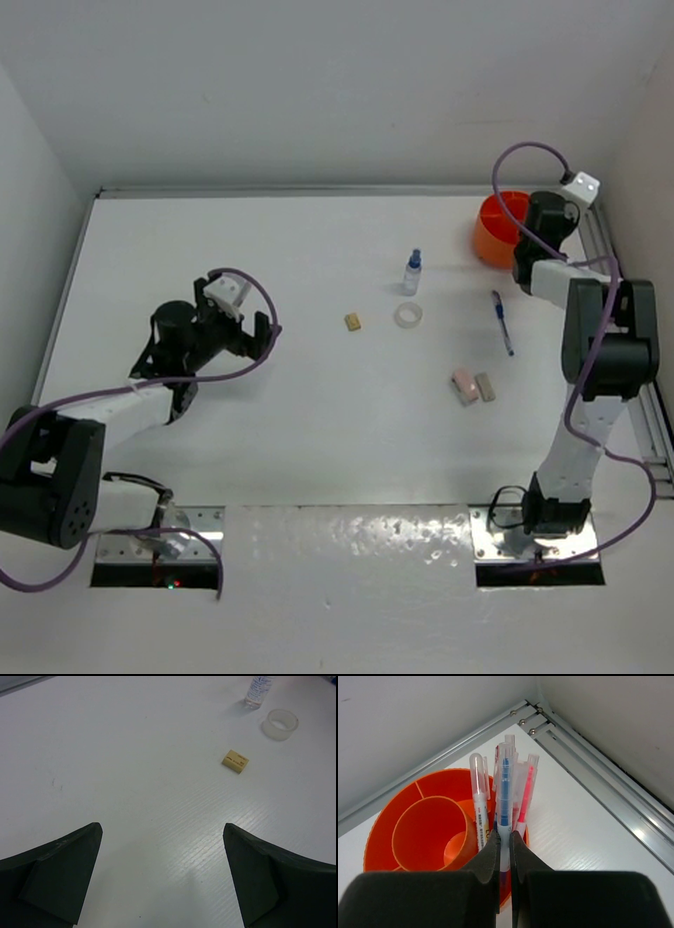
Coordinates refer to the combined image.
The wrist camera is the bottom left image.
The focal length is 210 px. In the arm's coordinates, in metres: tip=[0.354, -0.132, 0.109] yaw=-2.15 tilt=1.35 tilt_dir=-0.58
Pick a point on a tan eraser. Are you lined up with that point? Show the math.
Tan eraser: at (235, 761)
Spot straight below the gripper: (164, 858)
Offset right in the image ≈ 0.102 m
Offset up in the image ≈ 0.138 m
Image right, in the arm's axes = (cos(yaw), sin(yaw)) = (cos(-2.15), sin(-2.15)) = (-0.547, -0.837)
Image up, in the arm's axes = (-sin(yaw), cos(yaw)) = (0.837, -0.547)
Move = offset right * image right + offset up * image up = 0.102 * (-0.547, -0.837) + 0.138 * (0.837, -0.547) = (0.060, -0.161) m
Goal = tip + move = (0.354, -0.132) + (0.060, -0.161) = (0.414, -0.293) m
Distance to move = sqrt(0.060^2 + (-0.161)^2) = 0.172 m
Lined up (within 0.02 m)? 0.172 >= 0.02, so no
